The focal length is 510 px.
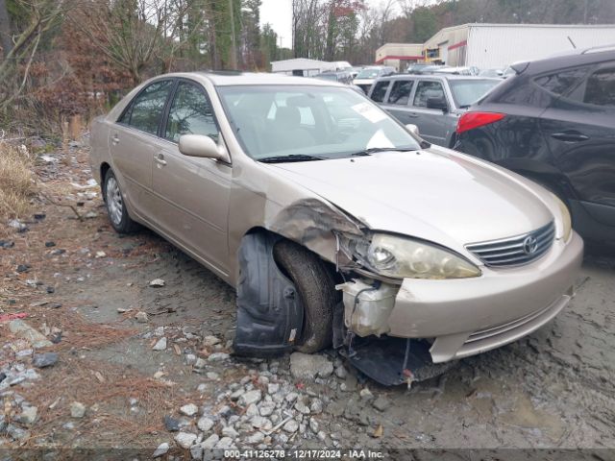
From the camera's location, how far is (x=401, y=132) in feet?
13.2

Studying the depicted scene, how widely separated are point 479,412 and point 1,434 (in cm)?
229

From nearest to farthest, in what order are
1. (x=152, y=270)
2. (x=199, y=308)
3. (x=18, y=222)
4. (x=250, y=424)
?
(x=250, y=424) < (x=199, y=308) < (x=152, y=270) < (x=18, y=222)

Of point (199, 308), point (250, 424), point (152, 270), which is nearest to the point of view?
point (250, 424)

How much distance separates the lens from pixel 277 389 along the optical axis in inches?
106

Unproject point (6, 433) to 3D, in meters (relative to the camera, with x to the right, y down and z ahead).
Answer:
(-1.41, 0.95, 2.38)

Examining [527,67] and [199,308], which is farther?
[527,67]

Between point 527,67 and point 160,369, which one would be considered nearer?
point 160,369

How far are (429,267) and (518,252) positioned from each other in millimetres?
556

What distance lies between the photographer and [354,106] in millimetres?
4055

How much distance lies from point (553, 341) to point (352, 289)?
58.9 inches

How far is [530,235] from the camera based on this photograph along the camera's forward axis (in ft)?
8.83

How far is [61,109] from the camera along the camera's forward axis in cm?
1073

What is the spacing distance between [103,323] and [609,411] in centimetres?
303

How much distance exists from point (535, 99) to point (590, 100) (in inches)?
17.2

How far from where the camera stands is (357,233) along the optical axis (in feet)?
8.11

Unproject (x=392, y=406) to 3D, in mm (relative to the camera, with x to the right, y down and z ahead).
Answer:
(434, 900, 2594)

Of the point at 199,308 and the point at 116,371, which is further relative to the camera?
the point at 199,308

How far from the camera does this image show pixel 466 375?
2.81 m

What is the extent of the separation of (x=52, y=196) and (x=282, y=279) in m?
4.76

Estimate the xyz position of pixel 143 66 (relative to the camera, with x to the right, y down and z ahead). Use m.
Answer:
(-3.64, -3.64, 11.30)

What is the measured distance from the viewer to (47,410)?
2.53 m

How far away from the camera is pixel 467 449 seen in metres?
2.29
